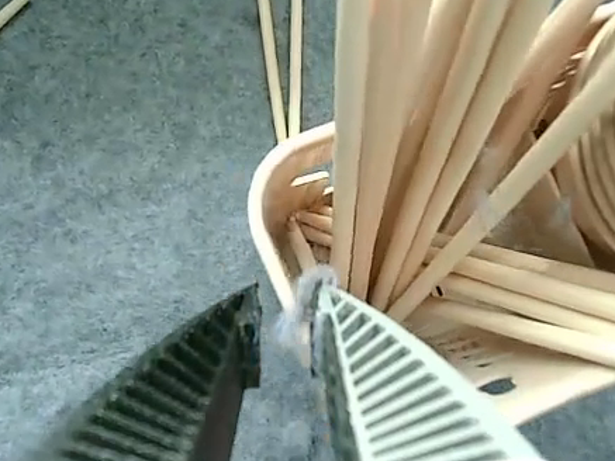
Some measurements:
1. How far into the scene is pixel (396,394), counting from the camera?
It's about 10.2 cm away.
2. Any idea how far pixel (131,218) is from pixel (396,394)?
About 18.5 cm, straight-line.
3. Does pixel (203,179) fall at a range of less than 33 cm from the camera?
yes
